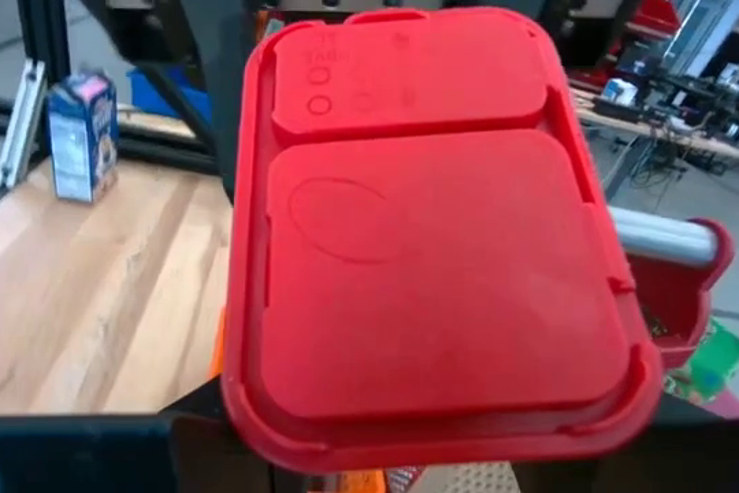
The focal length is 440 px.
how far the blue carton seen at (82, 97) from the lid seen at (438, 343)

approximately 506 mm

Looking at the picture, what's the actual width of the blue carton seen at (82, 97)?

approximately 72 mm

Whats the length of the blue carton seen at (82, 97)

approximately 133 mm

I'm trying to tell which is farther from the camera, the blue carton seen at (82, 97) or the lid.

the blue carton

